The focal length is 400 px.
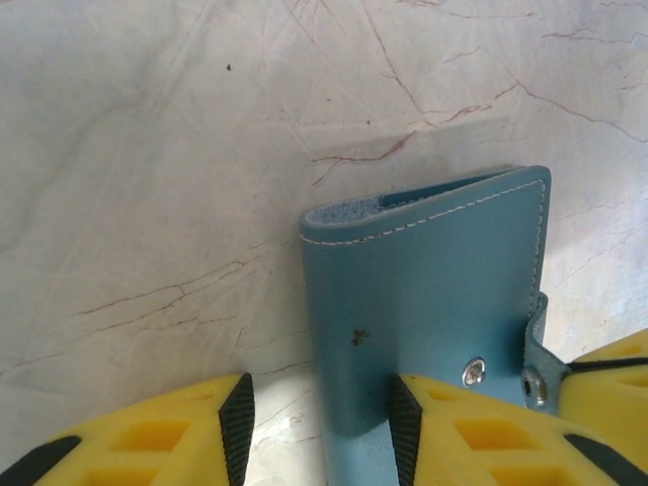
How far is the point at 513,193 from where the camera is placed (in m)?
0.096

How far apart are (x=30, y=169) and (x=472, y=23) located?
100 millimetres

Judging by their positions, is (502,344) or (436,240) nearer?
(436,240)

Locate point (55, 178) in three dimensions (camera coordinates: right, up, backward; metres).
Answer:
(-0.042, 0.011, -0.063)

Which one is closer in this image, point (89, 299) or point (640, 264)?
point (89, 299)

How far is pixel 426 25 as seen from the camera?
0.091 meters

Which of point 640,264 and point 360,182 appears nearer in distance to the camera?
point 360,182

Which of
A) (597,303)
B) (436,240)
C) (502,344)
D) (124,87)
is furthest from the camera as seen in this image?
(597,303)

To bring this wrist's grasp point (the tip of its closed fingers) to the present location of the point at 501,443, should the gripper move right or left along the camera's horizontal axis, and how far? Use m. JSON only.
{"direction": "right", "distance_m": 0.031}

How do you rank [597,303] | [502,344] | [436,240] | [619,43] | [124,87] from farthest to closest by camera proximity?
[597,303] > [619,43] > [502,344] > [436,240] > [124,87]

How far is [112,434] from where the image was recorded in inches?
2.49

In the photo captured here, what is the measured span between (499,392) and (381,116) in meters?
0.086

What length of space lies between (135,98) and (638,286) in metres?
0.232

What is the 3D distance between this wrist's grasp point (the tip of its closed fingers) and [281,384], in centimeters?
1.1

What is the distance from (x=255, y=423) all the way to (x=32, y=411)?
4.7 centimetres

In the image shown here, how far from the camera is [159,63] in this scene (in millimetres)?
66

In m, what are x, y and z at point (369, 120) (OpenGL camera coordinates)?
(0.012, 0.028, -0.090)

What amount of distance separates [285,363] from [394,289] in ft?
0.109

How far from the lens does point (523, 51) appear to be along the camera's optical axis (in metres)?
0.109

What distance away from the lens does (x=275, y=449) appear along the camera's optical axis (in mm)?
103

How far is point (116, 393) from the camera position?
78mm

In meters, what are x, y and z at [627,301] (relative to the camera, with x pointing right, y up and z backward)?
(0.151, -0.028, -0.192)

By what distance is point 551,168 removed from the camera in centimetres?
13.0

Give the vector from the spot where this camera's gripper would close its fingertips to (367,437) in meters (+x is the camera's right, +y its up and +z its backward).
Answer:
(0.011, -0.011, -0.002)

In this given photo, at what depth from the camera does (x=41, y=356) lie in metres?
0.069

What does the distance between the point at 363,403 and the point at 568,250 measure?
0.109 m

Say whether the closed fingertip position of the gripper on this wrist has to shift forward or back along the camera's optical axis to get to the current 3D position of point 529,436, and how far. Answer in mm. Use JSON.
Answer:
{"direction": "back", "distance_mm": 31}
